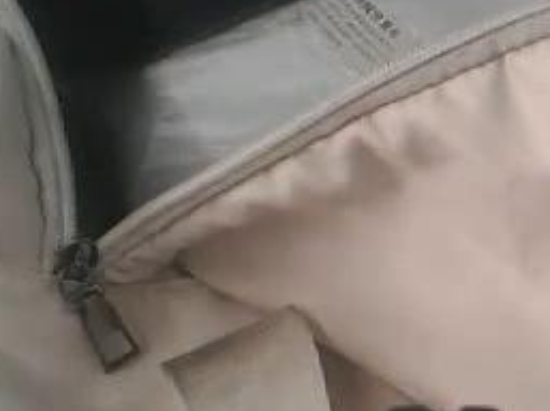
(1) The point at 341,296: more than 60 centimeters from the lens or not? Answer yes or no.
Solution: No
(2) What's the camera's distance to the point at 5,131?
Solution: About 28.1 centimeters
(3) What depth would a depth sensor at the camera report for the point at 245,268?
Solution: About 30.2 centimeters
